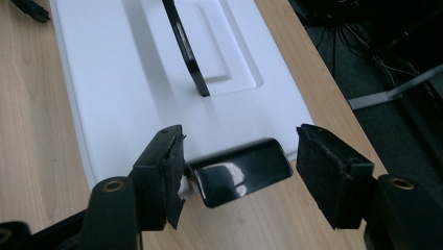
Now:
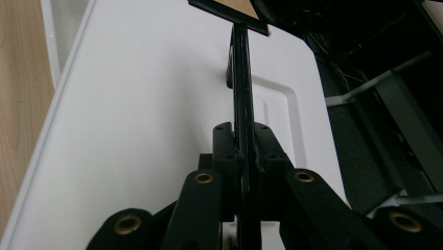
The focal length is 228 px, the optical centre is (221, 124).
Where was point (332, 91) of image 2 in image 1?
[375, 87]
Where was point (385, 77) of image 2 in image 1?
[441, 70]
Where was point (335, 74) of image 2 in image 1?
[378, 68]
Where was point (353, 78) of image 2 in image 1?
[399, 71]
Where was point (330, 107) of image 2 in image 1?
[373, 106]
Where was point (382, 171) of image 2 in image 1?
[441, 175]
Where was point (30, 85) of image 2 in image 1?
[64, 140]
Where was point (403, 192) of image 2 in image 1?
out of view
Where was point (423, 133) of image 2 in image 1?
out of view
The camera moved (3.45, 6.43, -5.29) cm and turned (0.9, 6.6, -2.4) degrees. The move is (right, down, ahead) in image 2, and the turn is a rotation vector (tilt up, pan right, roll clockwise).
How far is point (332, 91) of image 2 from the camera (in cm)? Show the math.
Same point in image 1: (375, 87)
Lens distortion: small
Corrected for the turn = (375, 87) rotated by (-0.9, -6.6, 2.4) degrees = (340, 99)
Parallax in x = 340 − 332 = 8 px, too small to triangulate
Depth ≈ 166.1 cm
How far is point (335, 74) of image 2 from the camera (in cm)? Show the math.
Same point in image 1: (378, 68)
Lens distortion: small
Corrected for the turn = (378, 68) rotated by (-0.9, -6.6, 2.4) degrees = (343, 81)
Parallax in x = 343 − 335 = 8 px, too small to triangulate
Depth ≈ 176.5 cm
